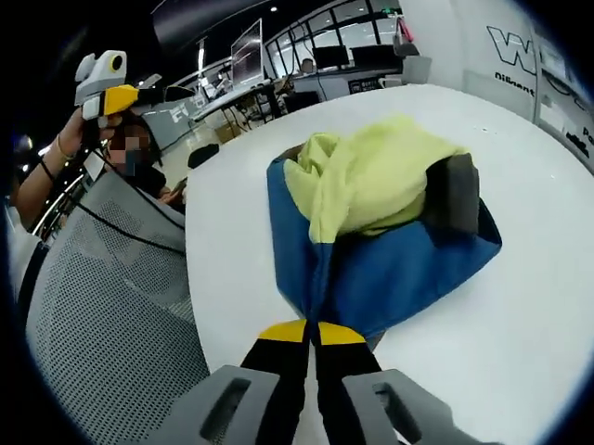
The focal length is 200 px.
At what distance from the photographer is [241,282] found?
0.543 ft

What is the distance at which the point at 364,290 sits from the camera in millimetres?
120

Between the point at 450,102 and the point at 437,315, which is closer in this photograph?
the point at 437,315

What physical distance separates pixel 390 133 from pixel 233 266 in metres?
0.18

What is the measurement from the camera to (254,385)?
4.8cm

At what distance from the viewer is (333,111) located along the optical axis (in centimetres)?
43.9

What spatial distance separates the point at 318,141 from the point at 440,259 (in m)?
0.14

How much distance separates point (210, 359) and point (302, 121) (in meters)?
0.49

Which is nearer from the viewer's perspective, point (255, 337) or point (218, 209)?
point (255, 337)

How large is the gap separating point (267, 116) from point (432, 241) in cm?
430.2

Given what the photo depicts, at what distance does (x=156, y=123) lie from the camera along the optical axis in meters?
3.76

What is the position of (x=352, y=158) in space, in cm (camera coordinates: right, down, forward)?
(2.8, -4.7, 11.6)

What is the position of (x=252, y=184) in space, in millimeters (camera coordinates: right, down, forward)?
(-82, -71, 276)

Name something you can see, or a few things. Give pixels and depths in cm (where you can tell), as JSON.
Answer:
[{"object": "grey mesh chair", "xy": [102, 306]}, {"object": "garment", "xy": [380, 213], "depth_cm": 11.6}]

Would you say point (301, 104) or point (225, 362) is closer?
point (225, 362)

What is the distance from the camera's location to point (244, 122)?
12.239ft

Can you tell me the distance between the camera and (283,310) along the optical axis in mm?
139

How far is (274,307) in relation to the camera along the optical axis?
0.14 meters
